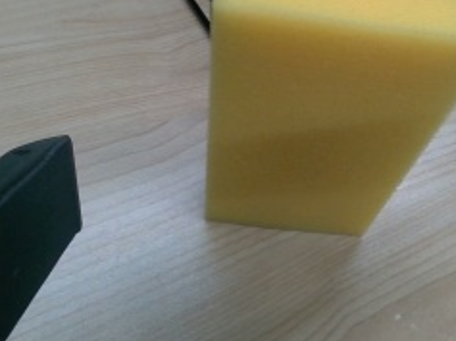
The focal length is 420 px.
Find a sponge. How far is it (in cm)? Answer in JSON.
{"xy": [339, 89], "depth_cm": 11.4}
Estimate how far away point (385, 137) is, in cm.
12.7
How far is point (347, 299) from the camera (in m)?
0.166
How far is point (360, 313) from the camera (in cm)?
16.3
